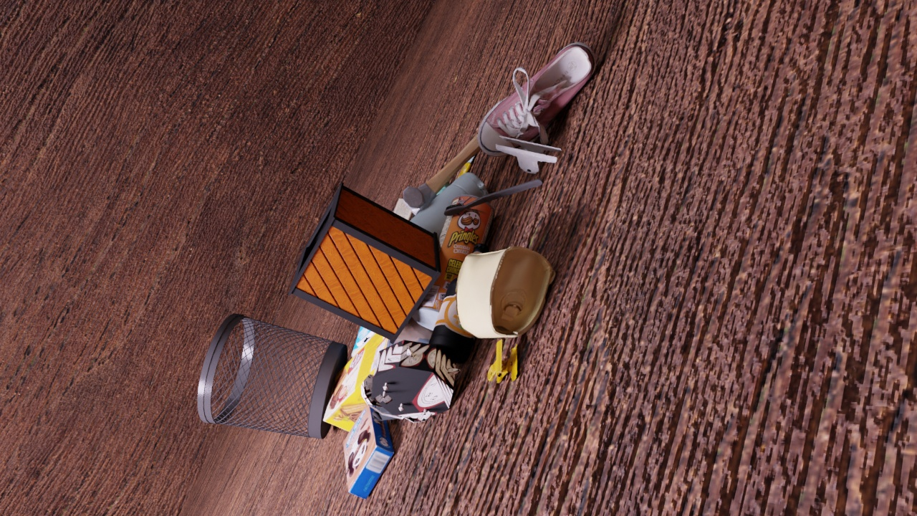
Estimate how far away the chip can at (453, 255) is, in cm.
104.3
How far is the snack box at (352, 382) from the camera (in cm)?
116.5
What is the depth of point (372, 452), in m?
1.031
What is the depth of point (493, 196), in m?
1.012
